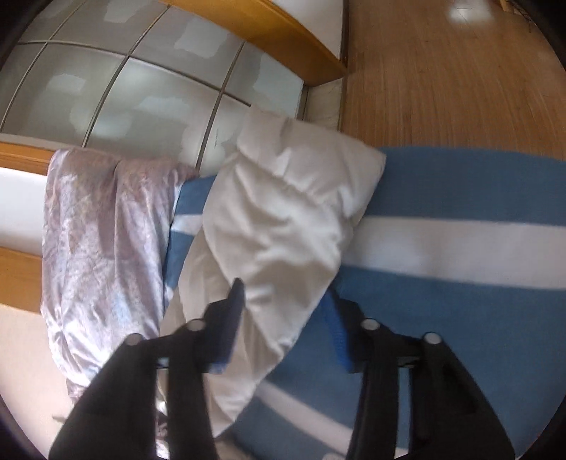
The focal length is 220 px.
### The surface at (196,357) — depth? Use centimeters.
6.0 cm.

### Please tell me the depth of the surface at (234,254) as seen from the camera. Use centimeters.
13.5 cm.

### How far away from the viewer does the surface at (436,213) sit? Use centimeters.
7.5 cm.

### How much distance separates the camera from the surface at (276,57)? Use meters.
0.984 m.

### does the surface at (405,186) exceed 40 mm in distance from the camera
Yes.

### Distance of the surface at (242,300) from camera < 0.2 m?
Yes.

